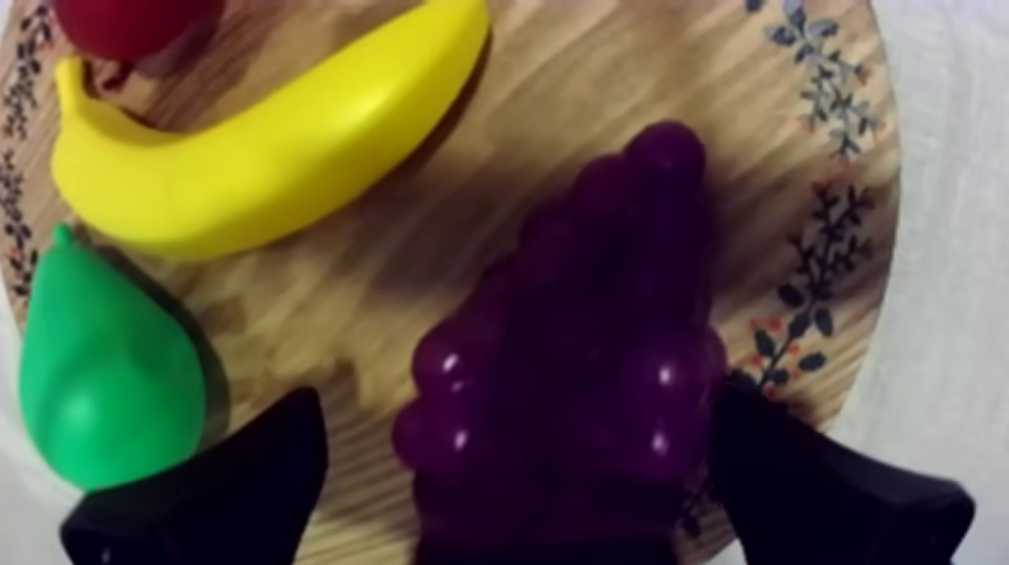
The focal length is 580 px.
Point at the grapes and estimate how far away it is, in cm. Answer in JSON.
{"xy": [586, 331], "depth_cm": 11.3}
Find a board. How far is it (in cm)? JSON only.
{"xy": [601, 75], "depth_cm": 14.0}
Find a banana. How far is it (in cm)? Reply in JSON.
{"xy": [271, 143], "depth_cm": 12.1}
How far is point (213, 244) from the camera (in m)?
0.136
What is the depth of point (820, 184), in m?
0.130
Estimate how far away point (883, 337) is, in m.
0.145
